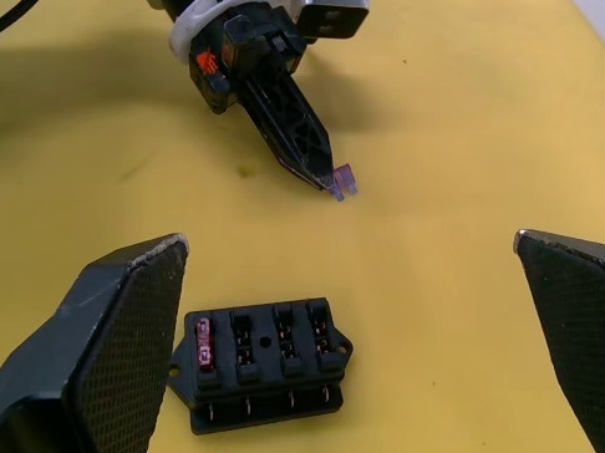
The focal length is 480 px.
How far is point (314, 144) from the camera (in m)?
0.276
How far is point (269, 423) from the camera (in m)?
0.207
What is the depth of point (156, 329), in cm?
8.3
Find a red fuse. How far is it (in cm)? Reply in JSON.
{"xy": [203, 326], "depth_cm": 19.8}
